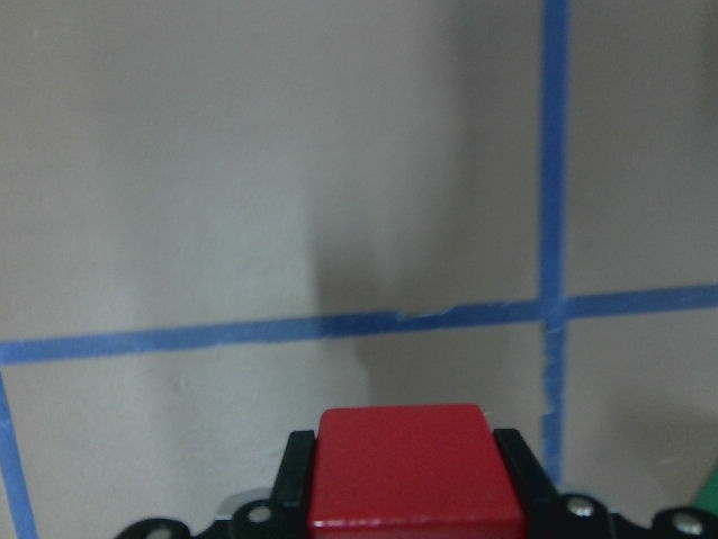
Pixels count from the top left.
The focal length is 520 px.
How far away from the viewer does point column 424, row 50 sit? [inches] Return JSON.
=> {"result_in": 7.6}
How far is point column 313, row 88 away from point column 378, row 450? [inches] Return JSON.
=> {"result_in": 5.2}
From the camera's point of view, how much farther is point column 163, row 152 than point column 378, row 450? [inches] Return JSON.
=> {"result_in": 2.6}
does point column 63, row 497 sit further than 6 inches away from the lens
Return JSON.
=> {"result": true}
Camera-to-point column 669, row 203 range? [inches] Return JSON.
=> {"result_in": 8.1}
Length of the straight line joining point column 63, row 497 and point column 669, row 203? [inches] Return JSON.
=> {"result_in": 11.3}
